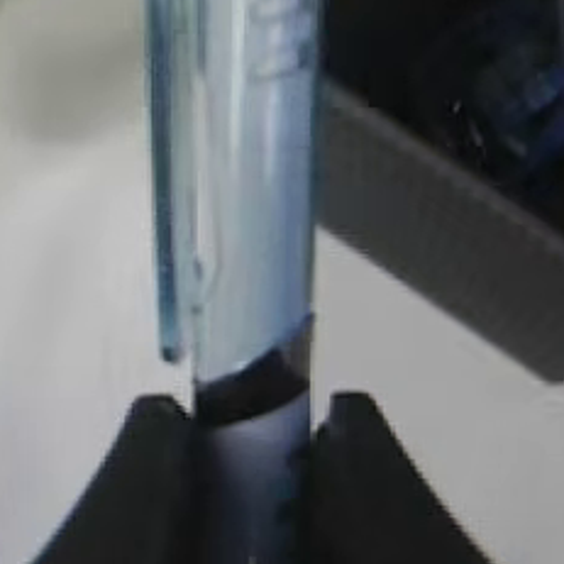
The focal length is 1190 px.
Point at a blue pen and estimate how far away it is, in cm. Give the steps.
Location: (245, 128)
Edges: (154, 253), (312, 258)
Span in pixels = √((312 - 154)² + (258 - 253)²) = 158 px
Real span ≈ 1.5 cm
Distance from the camera = focal length · real span / span in pixels = 1190 · 1.5 / 158 = 11.3 cm
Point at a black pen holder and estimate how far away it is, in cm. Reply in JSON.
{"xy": [448, 213], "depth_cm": 20.0}
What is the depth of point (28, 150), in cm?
29.6
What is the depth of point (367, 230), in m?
0.257
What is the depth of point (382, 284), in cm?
28.3
